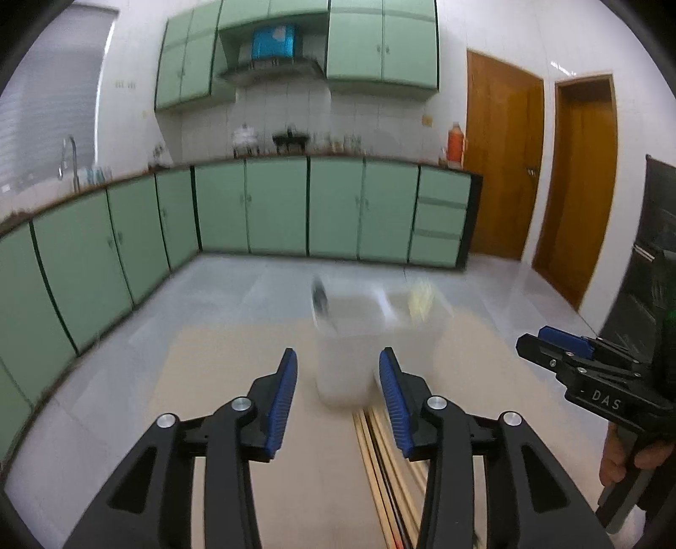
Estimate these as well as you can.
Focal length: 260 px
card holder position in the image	No card holder in this image.
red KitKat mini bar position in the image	Not found.
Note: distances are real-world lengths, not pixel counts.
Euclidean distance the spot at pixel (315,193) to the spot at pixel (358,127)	0.787 m.
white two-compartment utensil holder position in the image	(372,333)
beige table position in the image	(236,380)
